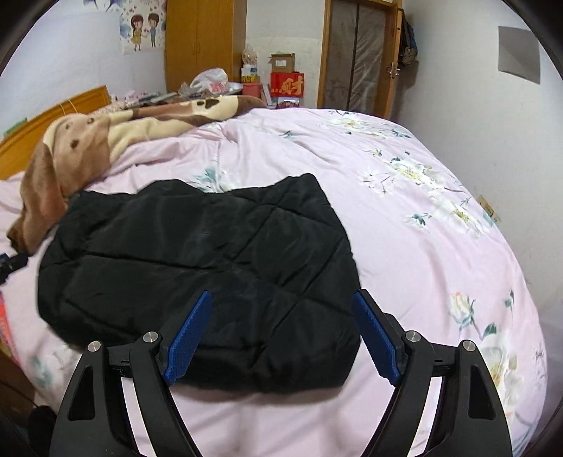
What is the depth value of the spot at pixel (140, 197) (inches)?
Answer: About 9.5 inches.
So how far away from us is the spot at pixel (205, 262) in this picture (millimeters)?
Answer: 209 millimeters from the camera.
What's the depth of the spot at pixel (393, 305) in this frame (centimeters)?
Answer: Approximately 27.2 centimeters.
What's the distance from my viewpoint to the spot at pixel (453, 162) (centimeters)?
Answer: Roughly 114.7 centimeters.
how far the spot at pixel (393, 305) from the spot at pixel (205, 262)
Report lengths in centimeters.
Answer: It comes to 26.0 centimeters.
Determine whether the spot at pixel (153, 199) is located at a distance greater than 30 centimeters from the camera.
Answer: No
